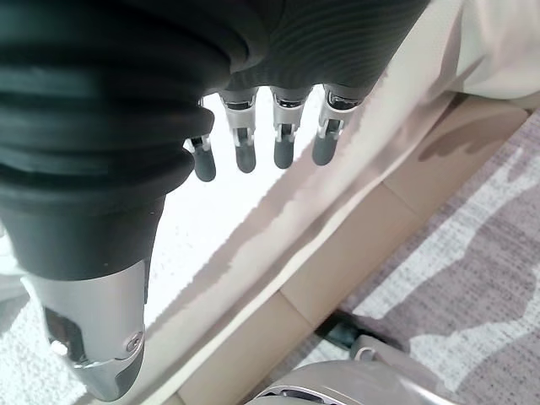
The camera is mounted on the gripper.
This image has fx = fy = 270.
Prompt: Give me the direct distance from point (117, 251) to point (138, 367). Give it in cm.
Response: around 5.9 centimeters

Prompt: Can you tell me whether point (480, 69) or point (408, 306) is closer to the camera?
Response: point (480, 69)

Prompt: which one closer to camera, point (462, 21) or point (138, 367)?
Response: point (138, 367)

Prompt: Can you tell how far point (534, 175) is from the camera? Give it in cm.
Response: around 59.4 centimeters

Prompt: Q: distance between point (408, 306) and point (462, 21)? Give it in cm.
Response: around 51.7 centimeters

Prompt: What's the distance to point (238, 141) from the camera position? Give it in cm.
Response: around 14.9 centimeters

Prompt: How far away does point (117, 251) sit from the point where this was shot? Give it in cm.
Response: around 6.5 centimeters

